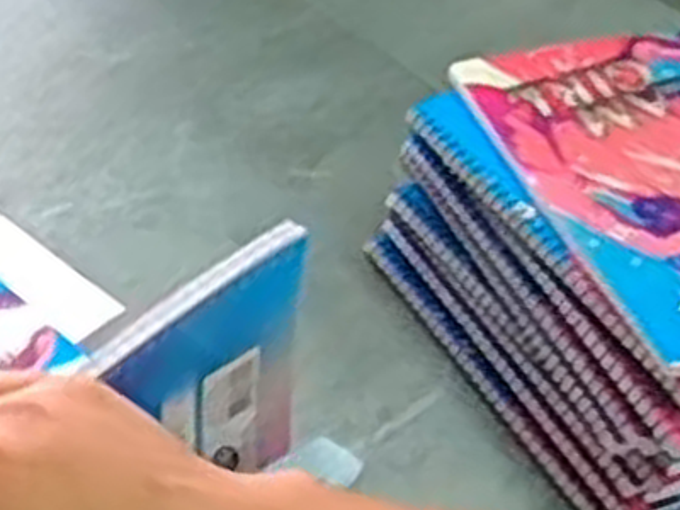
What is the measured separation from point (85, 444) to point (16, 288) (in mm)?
314

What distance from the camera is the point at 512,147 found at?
0.601 metres

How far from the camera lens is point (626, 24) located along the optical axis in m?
0.862

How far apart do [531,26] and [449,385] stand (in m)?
0.306

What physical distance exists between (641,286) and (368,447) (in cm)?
14.0

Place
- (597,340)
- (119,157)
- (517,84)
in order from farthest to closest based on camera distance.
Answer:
1. (119,157)
2. (517,84)
3. (597,340)

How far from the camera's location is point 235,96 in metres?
0.759

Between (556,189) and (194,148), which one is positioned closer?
(556,189)

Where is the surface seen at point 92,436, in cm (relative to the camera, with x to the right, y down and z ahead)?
(-5.8, 4.3, 30.7)

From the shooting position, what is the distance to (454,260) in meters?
0.622

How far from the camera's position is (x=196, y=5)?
2.666 feet

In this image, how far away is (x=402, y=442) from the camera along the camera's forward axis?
0.588 meters

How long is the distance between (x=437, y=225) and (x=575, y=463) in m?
0.129

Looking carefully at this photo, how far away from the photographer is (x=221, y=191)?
0.697 meters

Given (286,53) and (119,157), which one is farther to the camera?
(286,53)

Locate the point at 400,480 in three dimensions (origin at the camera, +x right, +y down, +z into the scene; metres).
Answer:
(0.026, 0.098, 0.576)

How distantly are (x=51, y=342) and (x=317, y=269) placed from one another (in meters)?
0.142

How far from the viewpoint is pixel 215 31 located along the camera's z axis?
79.9 centimetres

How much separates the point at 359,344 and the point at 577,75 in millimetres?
162

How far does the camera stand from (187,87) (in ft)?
2.484

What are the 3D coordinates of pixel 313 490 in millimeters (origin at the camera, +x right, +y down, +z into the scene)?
(-7, 60, 333)

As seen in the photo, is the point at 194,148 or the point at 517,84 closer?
the point at 517,84

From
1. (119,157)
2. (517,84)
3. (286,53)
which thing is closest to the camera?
(517,84)
